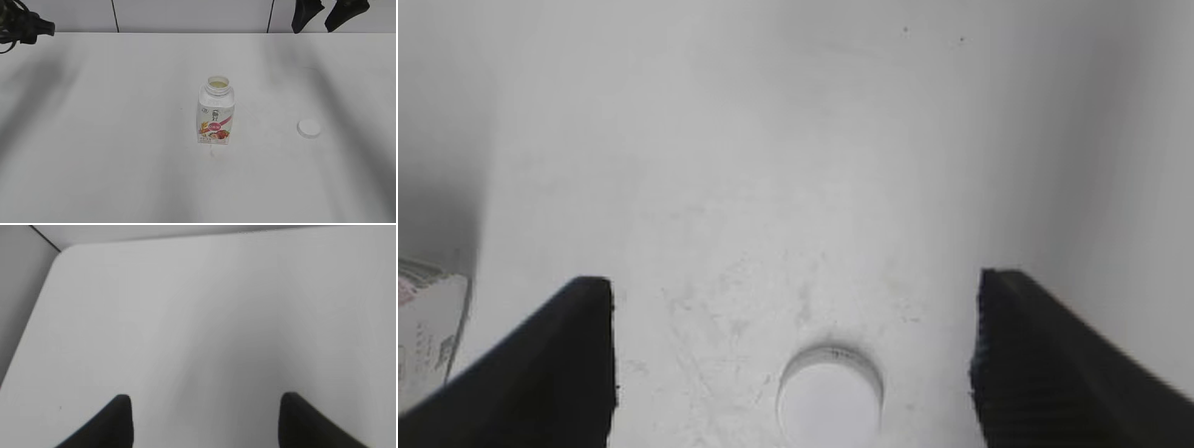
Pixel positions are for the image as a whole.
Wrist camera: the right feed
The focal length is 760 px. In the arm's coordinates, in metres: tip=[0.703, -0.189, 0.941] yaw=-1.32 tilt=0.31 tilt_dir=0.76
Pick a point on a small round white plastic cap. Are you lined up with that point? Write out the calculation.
Small round white plastic cap: at (830, 402)
Spot straight below the gripper: (853, 174)
Error right in the picture ≈ -0.007 m
Error up in the picture ≈ -0.085 m
Picture right, in the arm's axes = (cos(yaw), sin(yaw)) = (cos(-1.32), sin(-1.32)) = (0.248, -0.969)
Picture up, in the arm's axes = (-sin(yaw), cos(yaw)) = (0.969, 0.248)
Move = error right · picture right + error up · picture up = -0.007 · (0.248, -0.969) + (-0.085) · (0.969, 0.248) = (-0.084, -0.014) m
New position = tip + move = (0.703, -0.189) + (-0.084, -0.014) = (0.619, -0.203) m
Distance to move = √((-0.084)² + (-0.014)²) = 0.085 m
Lined up (within 0.02 m)? 0.085 ≥ 0.02, so no
